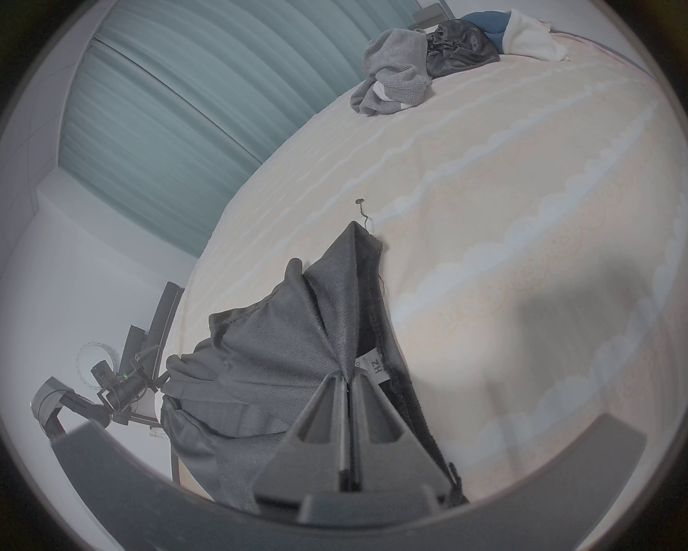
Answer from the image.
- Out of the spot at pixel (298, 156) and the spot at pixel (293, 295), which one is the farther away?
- the spot at pixel (298, 156)
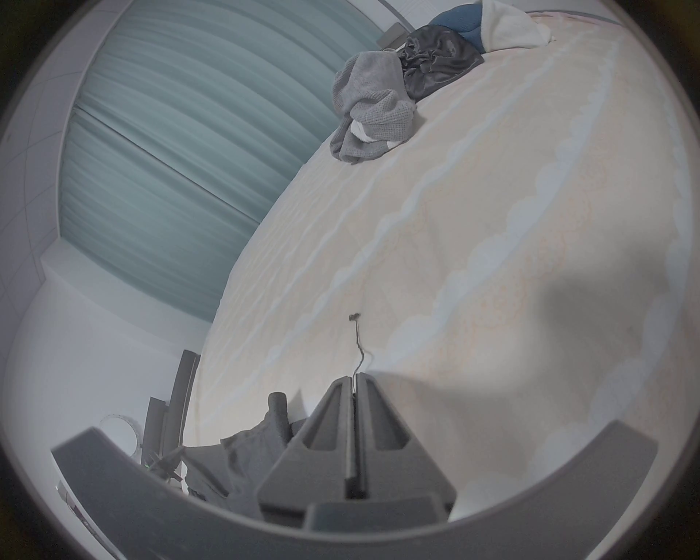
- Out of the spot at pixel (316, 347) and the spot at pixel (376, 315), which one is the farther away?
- the spot at pixel (316, 347)
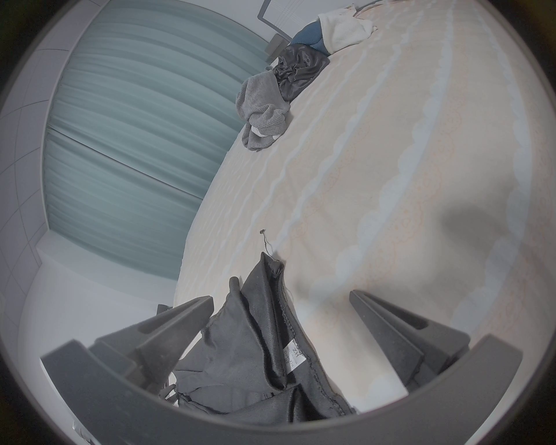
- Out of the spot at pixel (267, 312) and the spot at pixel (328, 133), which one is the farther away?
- the spot at pixel (328, 133)
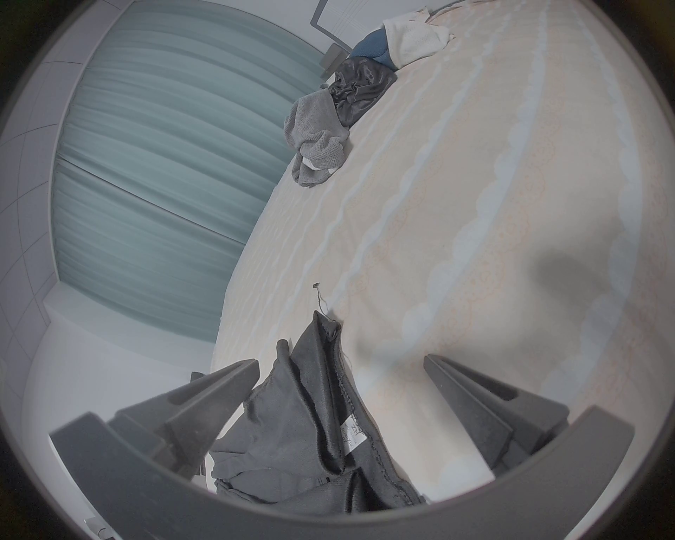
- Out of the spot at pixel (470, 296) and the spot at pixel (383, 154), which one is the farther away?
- the spot at pixel (383, 154)
